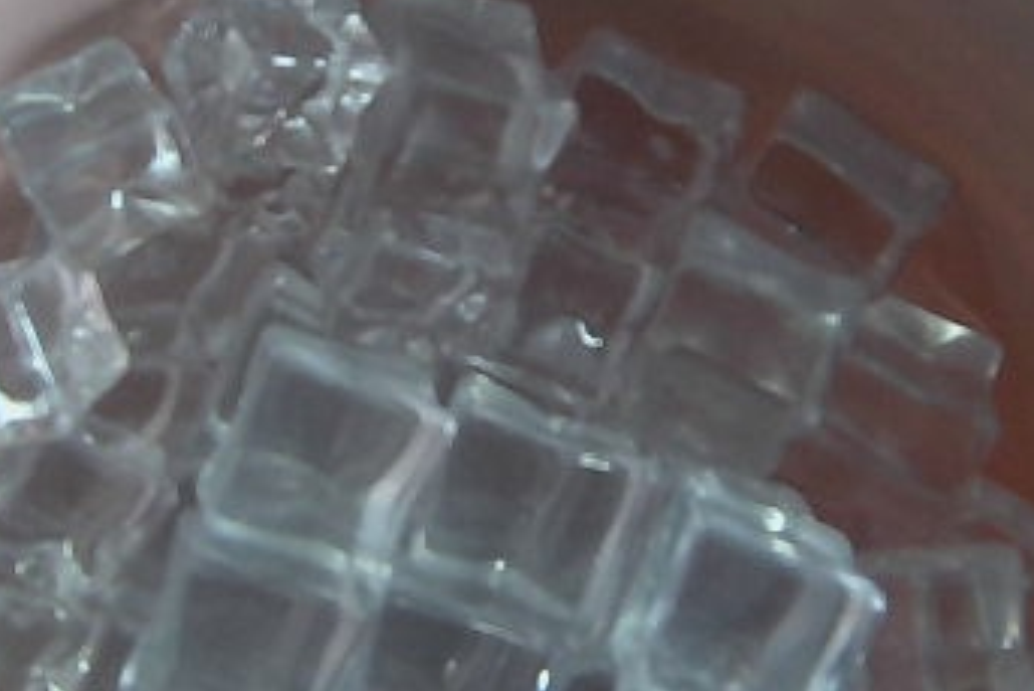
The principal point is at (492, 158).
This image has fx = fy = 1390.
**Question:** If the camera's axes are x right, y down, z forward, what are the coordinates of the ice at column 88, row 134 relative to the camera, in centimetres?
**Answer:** [-4.7, -0.3, 16.2]

